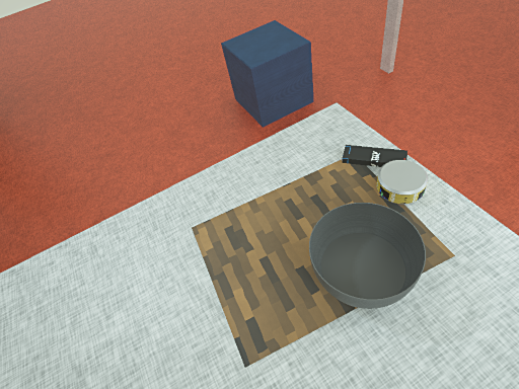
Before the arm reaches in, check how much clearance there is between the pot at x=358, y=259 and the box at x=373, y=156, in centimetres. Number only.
15.2
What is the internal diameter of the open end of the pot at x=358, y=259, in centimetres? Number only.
16.1
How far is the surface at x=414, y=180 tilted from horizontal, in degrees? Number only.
0
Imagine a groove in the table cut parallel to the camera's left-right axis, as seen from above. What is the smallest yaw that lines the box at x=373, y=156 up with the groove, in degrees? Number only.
18
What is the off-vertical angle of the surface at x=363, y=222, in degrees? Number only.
19
